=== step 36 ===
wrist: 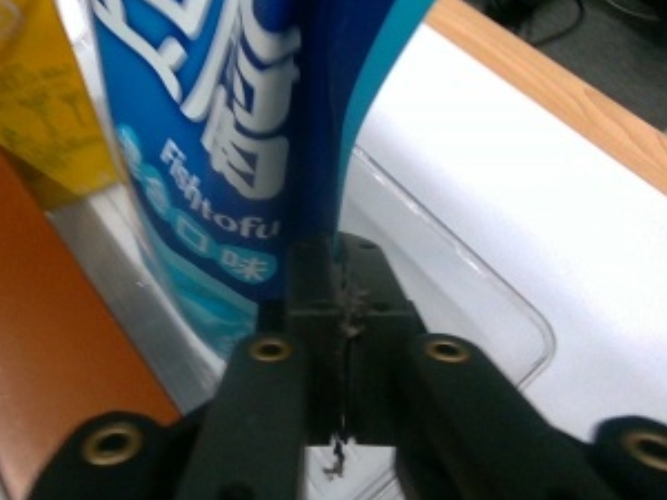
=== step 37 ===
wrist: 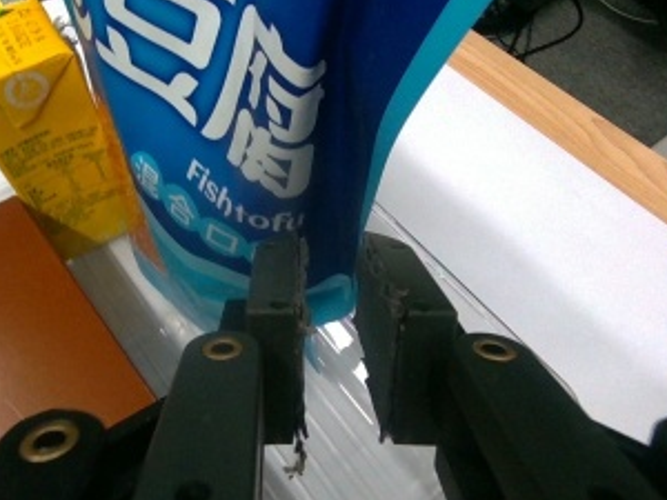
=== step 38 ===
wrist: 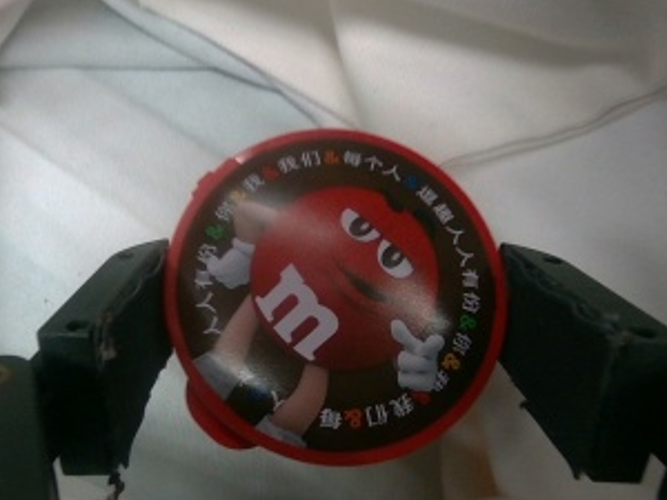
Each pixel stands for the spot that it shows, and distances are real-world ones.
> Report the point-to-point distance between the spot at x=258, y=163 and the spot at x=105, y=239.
3.8 in
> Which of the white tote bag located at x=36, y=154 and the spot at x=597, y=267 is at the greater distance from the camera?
the white tote bag located at x=36, y=154
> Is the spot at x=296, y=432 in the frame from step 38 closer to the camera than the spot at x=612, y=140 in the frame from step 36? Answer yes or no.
yes
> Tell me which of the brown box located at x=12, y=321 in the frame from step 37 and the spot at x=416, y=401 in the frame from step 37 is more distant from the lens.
the brown box located at x=12, y=321 in the frame from step 37
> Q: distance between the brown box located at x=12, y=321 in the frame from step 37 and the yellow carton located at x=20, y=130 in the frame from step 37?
2.7 in
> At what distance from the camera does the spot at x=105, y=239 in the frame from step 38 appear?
6.3 in
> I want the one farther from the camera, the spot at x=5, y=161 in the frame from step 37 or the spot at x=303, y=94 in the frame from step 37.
the spot at x=5, y=161 in the frame from step 37
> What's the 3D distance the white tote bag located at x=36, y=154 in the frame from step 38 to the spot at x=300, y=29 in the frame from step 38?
4.1 in
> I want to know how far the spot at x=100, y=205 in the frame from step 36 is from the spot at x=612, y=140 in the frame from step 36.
13.0 in
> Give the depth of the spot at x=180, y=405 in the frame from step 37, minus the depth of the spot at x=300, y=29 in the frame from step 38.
-4.1 in
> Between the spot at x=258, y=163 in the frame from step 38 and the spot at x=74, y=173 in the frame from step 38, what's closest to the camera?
the spot at x=258, y=163 in the frame from step 38
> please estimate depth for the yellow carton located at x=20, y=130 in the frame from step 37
6.3 in
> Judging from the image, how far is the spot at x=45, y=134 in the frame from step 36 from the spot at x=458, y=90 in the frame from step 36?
9.7 in
